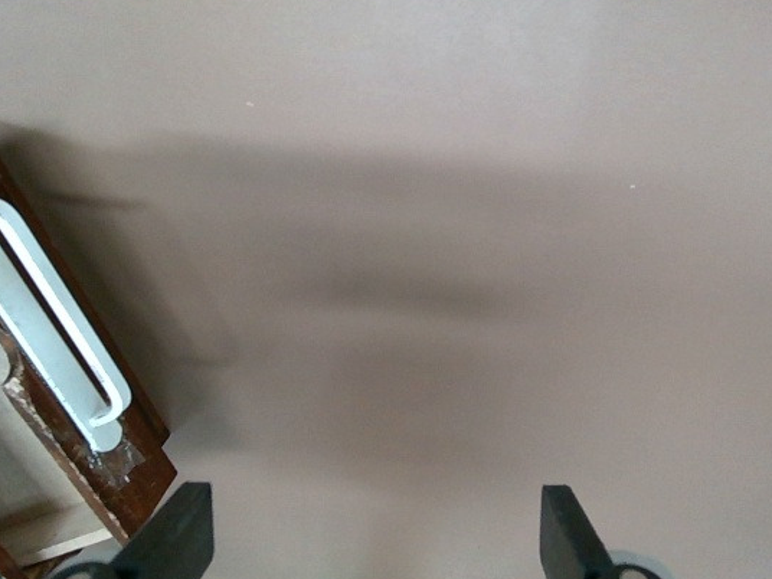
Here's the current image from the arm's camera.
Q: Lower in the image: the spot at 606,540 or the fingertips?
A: The spot at 606,540.
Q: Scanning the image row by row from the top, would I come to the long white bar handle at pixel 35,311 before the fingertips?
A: Yes.
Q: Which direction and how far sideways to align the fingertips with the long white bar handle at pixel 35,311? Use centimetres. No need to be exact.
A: Left by 25 cm.
